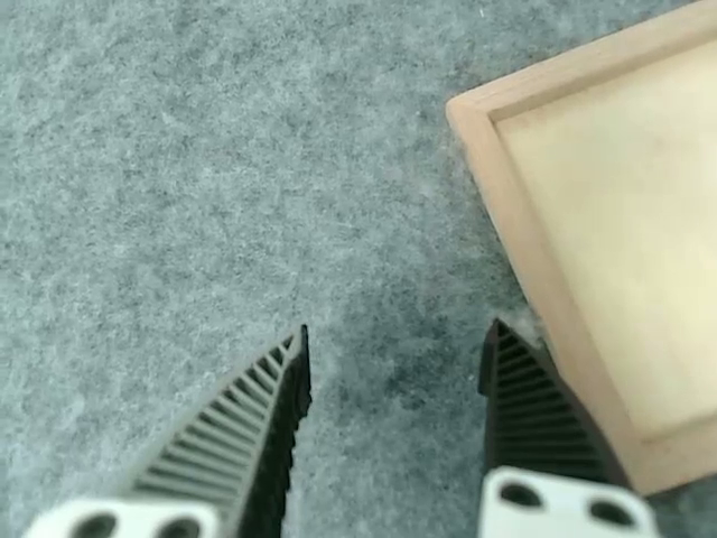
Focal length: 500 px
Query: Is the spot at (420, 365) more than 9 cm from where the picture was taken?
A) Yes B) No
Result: A) Yes
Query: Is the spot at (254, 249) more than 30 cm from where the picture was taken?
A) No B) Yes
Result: A) No
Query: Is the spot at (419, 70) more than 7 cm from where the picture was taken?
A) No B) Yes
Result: B) Yes
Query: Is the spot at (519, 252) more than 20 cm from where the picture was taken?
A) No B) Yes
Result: A) No
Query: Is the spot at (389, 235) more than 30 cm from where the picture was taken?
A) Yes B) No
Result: B) No
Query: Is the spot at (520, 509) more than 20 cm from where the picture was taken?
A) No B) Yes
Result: A) No
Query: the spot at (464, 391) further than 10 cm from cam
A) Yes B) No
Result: A) Yes
